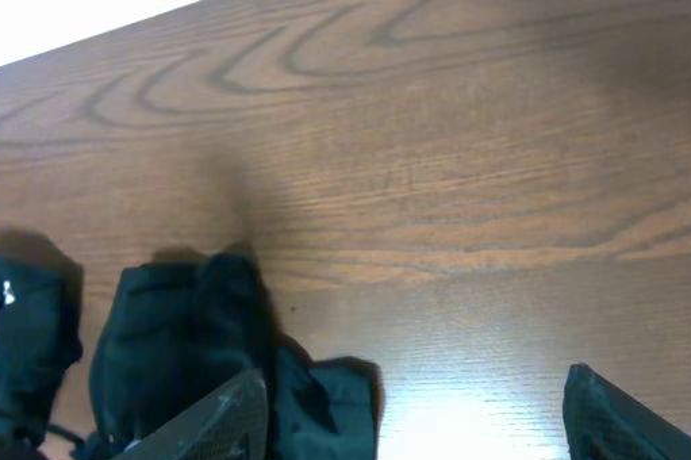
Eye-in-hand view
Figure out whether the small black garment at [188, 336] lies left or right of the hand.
Left

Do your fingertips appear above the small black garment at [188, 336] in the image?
No

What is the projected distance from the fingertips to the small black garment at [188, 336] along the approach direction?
10.4 in

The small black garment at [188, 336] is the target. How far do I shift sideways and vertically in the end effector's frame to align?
Left 8.3 in and down 7.1 in

